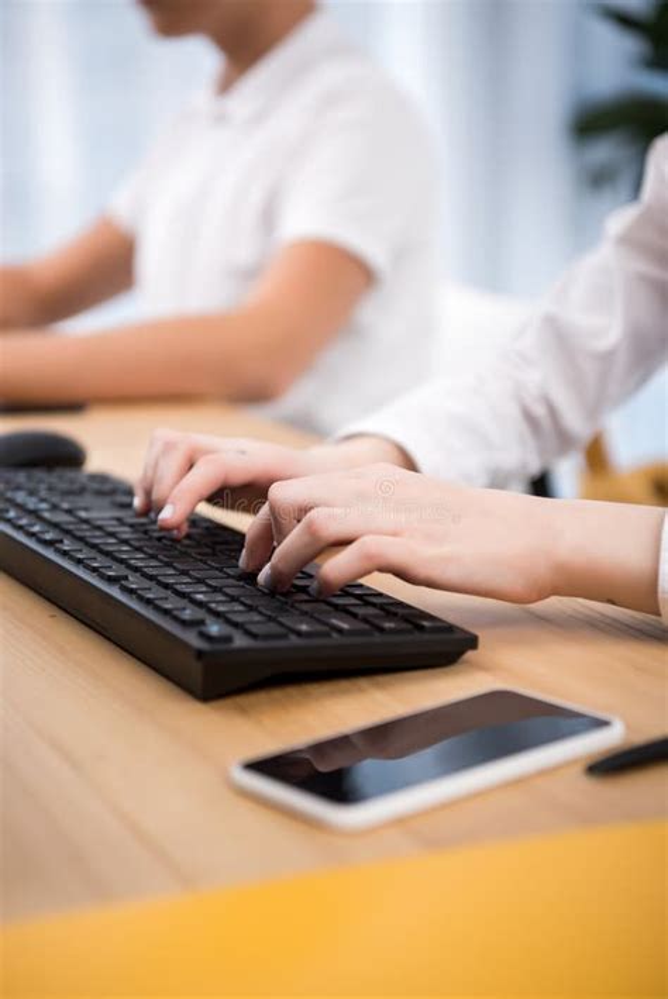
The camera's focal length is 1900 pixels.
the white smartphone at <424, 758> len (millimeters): 130
